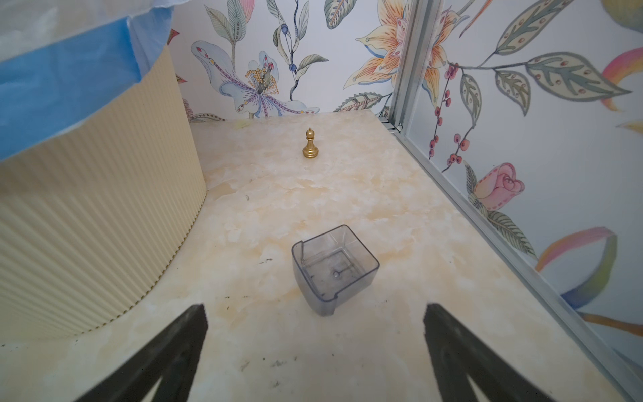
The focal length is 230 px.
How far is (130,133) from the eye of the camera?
16.0 cm

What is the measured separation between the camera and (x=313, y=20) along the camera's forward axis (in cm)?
38.7

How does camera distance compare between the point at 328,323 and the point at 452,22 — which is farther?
the point at 452,22

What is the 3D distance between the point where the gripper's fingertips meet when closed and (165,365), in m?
0.053

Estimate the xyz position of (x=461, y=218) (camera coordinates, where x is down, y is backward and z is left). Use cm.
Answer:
(2.8, -26.4, -17.4)

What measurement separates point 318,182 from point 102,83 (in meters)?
0.237

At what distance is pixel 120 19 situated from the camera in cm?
10.2

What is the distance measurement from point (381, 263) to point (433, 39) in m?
0.395

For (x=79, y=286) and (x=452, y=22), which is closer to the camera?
(x=79, y=286)

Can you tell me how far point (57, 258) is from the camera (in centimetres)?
13.1

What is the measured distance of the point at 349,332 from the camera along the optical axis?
175mm

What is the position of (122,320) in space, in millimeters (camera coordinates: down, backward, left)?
(96, -180, 154)

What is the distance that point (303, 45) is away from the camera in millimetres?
406

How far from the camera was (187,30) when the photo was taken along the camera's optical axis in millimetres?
367

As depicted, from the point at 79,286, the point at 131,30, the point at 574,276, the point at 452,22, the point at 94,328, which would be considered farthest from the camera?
the point at 452,22

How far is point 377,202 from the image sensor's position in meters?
0.282

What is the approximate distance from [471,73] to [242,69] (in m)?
0.379

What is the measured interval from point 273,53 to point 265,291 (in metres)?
0.379

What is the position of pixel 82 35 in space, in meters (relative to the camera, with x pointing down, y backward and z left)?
(-0.060, -0.091, 0.095)

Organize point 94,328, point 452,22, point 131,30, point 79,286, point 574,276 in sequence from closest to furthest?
point 131,30
point 79,286
point 94,328
point 574,276
point 452,22

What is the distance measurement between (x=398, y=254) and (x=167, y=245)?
223 millimetres

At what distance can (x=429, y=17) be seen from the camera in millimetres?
390

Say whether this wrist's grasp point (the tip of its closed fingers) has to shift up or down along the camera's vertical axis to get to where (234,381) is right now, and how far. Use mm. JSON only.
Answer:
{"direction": "down", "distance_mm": 70}

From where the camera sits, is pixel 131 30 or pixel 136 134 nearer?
pixel 131 30

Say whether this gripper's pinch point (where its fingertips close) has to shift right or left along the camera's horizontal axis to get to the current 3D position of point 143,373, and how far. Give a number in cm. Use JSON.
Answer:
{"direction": "left", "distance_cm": 4.8}

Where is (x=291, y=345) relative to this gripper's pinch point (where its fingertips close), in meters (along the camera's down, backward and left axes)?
(0.057, -0.074, 0.017)

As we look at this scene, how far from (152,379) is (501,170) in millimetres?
399
